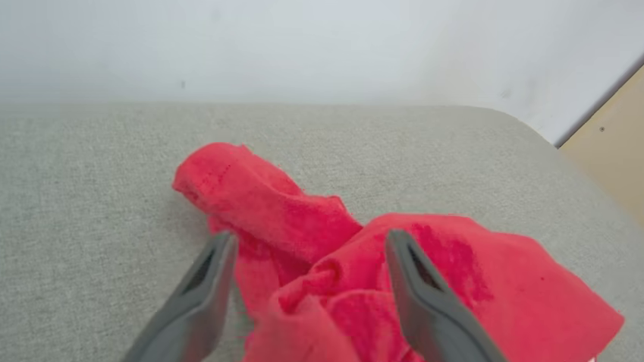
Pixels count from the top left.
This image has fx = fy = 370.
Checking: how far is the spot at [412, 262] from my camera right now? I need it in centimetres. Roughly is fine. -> 9 cm.
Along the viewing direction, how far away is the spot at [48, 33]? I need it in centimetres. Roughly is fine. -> 36 cm.
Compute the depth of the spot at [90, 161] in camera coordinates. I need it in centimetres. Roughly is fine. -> 22 cm.
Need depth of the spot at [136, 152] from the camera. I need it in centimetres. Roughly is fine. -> 24 cm.
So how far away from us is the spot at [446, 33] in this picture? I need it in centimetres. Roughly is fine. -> 64 cm.
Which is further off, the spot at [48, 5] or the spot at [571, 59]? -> The spot at [571, 59].
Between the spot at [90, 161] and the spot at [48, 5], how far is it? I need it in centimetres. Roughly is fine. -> 23 cm.
